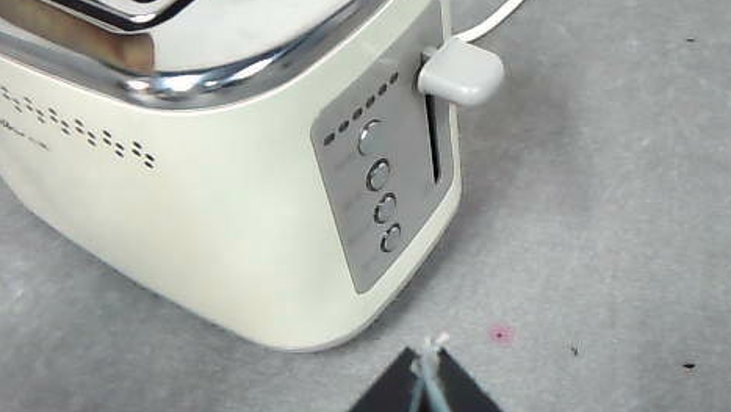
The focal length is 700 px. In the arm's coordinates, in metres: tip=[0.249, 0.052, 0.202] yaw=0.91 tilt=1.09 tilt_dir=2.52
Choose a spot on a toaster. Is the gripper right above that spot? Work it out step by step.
Toaster: at (216, 90)
Where the gripper would land: below the image
Offset right in the image ≈ -0.067 m
Offset up in the image ≈ 0.100 m
Image right, in the arm's axes = (cos(yaw), sin(yaw)) = (cos(0.91), sin(0.91)) = (0.614, 0.790)
Image up, in the arm's axes = (-sin(yaw), cos(yaw)) = (-0.790, 0.614)
Move = offset right × image right + offset up × image up = -0.067 × (0.614, 0.790) + 0.100 × (-0.790, 0.614) = (-0.120, 0.008) m
Goal = tip + move = (0.249, 0.052) + (-0.120, 0.008) = (0.129, 0.060) m
Length of the move = √((-0.120)² + 0.008²) = 0.120 m
Lined up (within 0.02 m)? 0.120 ≥ 0.02, so no
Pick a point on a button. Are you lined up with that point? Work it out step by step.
Button: at (378, 176)
Where the gripper would land: below the image
Offset right in the image ≈ -0.028 m
Offset up in the image ≈ 0.133 m
Image right, in the arm's axes = (cos(yaw), sin(yaw)) = (cos(0.91), sin(0.91)) = (0.614, 0.790)
Image up, in the arm's axes = (-sin(yaw), cos(yaw)) = (-0.790, 0.614)
Move = offset right × image right + offset up × image up = -0.028 × (0.614, 0.790) + 0.133 × (-0.790, 0.614) = (-0.122, 0.060) m
Goal = tip + move = (0.249, 0.052) + (-0.122, 0.060) = (0.127, 0.112) m
Length of the move = √((-0.122)² + 0.060²) = 0.136 m
Lined up (within 0.02 m)? 0.136 ≥ 0.02, so no
